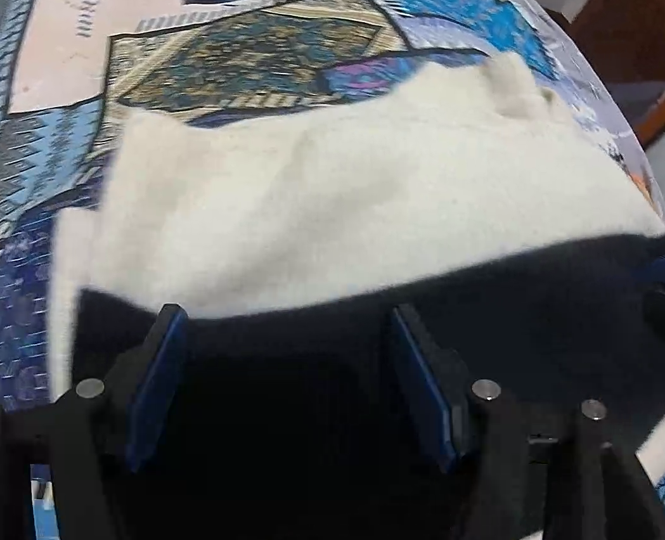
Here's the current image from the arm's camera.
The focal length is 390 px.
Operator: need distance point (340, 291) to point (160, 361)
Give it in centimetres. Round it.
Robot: 6 cm
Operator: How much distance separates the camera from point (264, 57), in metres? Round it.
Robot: 0.26 m
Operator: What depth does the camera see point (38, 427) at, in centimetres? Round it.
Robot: 6 cm
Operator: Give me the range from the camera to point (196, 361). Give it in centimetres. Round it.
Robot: 11 cm
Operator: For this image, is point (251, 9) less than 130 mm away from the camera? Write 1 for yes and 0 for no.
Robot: 0
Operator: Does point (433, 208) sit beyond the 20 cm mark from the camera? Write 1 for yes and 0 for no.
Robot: 0
